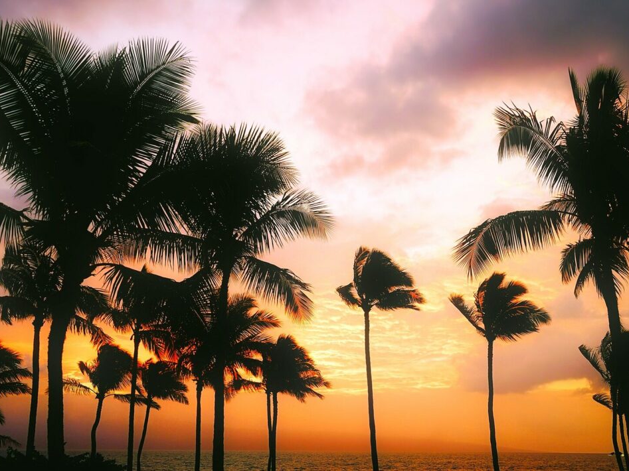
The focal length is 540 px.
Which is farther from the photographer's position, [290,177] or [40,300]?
[40,300]

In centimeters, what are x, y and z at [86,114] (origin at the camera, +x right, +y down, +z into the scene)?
(-444, -236, 1049)

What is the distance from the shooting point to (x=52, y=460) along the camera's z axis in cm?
977

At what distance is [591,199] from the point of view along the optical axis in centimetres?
1348

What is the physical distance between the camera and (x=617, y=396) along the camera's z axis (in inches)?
1453

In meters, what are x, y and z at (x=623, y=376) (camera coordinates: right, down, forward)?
(7.65, 3.50, 13.16)

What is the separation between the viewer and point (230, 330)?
2297 cm

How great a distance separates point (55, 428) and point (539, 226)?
488 inches

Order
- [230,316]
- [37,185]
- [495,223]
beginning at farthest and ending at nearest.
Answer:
[230,316]
[495,223]
[37,185]

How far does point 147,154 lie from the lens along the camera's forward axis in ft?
36.6

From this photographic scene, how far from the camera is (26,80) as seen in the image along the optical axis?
10.3m

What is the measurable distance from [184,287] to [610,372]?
36.1 metres

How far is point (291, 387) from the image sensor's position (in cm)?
4128

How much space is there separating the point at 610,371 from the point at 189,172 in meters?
37.4

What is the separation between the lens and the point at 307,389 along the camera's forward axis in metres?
42.0

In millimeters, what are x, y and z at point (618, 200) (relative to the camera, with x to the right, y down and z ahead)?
(7609, -872, 13281)

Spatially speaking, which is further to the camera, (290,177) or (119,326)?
(119,326)

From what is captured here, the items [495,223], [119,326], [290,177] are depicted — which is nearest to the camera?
[495,223]

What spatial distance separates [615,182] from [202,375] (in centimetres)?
2762

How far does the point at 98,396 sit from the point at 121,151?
37789 millimetres

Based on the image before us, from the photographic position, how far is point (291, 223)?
17562mm

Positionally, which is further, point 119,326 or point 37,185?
point 119,326

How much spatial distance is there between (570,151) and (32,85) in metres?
12.7
